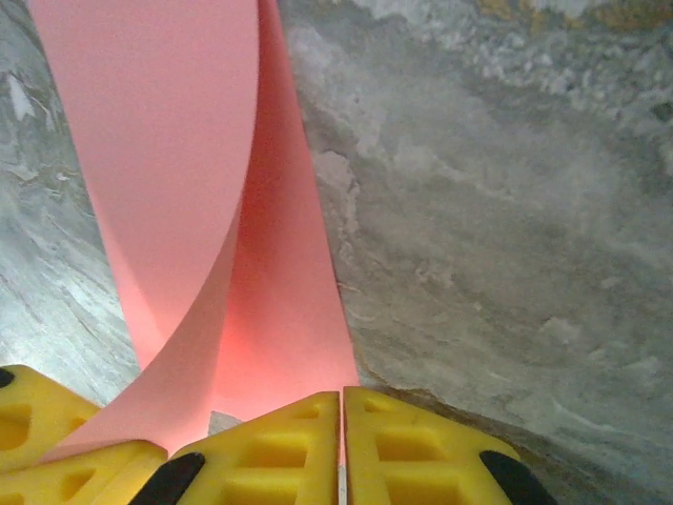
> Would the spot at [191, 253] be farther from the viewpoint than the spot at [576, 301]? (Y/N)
Y
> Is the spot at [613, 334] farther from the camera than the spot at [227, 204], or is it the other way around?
The spot at [227, 204]
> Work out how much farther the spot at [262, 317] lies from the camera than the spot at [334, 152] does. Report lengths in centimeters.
3.2 cm
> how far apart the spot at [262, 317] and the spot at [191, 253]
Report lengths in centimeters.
3.3 cm
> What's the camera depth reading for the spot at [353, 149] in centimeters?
7.8 cm
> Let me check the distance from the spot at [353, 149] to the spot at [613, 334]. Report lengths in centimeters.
5.3 cm
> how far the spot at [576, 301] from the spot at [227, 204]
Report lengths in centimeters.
8.2 cm
